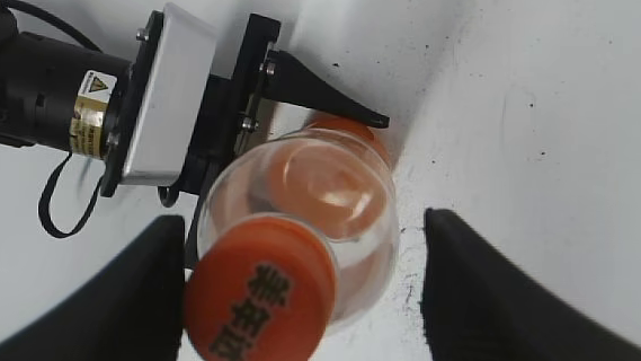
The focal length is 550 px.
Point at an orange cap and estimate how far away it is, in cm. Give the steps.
Position in the image: (260, 291)
Edge pixels: (200, 262), (323, 335)
Span in the image = √((323 - 200)² + (335 - 262)²) = 143 px
True span ≈ 2.8 cm
Distance from the camera = focal length · true span / span in the image = 550 · 2.8 / 143 = 10.8 cm
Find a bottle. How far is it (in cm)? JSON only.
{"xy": [299, 235], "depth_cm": 11.4}
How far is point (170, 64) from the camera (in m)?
0.221
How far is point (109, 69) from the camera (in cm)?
28.3
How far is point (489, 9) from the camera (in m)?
0.319
